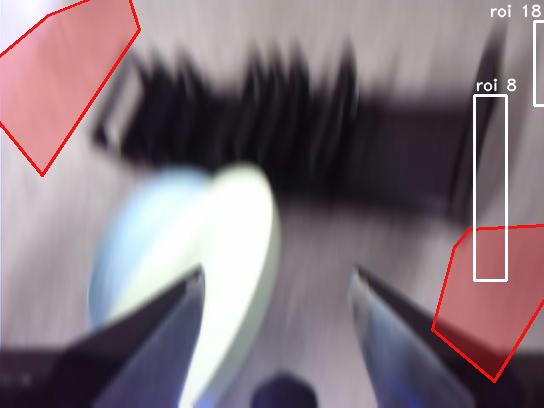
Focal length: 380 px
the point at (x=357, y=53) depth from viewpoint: 0.412 m
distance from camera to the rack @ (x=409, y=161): 0.340 m
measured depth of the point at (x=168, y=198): 0.443 m
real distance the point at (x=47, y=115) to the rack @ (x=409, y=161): 0.605 m
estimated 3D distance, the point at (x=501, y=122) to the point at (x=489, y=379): 0.317 m
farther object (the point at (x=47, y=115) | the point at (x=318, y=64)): the point at (x=47, y=115)
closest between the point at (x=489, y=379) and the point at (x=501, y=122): the point at (x=489, y=379)
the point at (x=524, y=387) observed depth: 0.054 m
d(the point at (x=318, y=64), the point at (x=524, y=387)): 0.419 m
